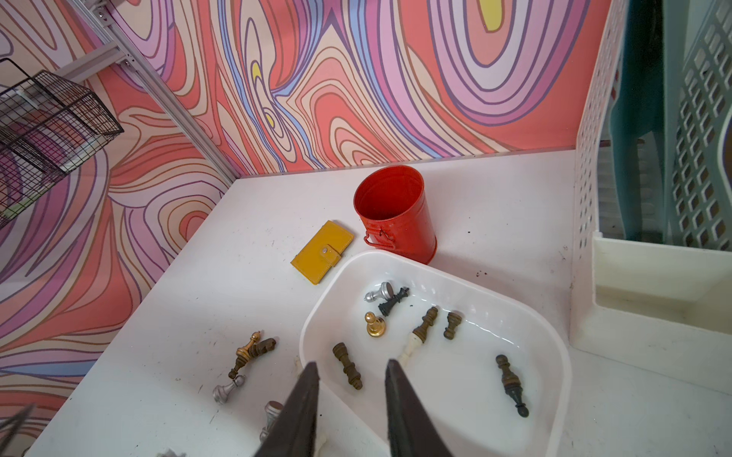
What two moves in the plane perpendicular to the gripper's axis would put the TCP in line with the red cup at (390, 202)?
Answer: You'd move 5.4 cm right and 5.7 cm down.
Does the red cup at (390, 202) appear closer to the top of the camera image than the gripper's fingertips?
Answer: Yes.
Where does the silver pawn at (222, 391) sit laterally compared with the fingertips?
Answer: Maybe 19.0 cm left.
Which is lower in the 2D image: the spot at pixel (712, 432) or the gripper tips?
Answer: The spot at pixel (712, 432) is lower in the 2D image.
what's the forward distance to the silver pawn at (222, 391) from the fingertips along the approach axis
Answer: Roughly 16.7 cm.
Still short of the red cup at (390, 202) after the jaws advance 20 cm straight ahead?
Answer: yes
